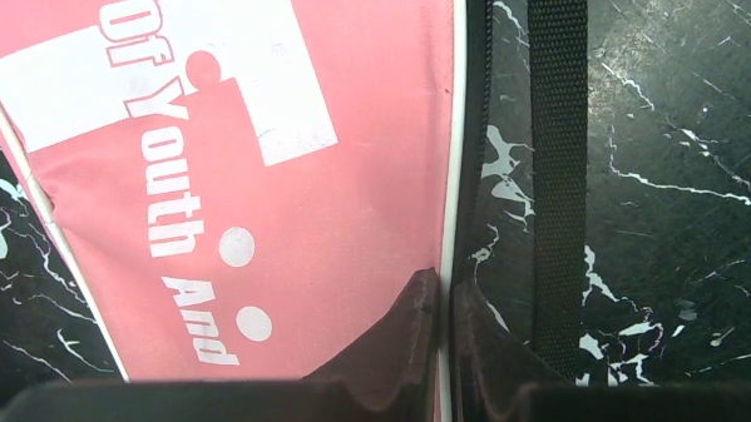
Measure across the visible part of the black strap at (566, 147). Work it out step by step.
Real size ≈ 1.8 cm
Opposite edges: (534, 147), (585, 147)
Size in pixels = 585 − 534 = 51 px
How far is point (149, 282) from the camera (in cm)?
18.4
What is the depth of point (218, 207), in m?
0.174
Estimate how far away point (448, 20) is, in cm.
14.9
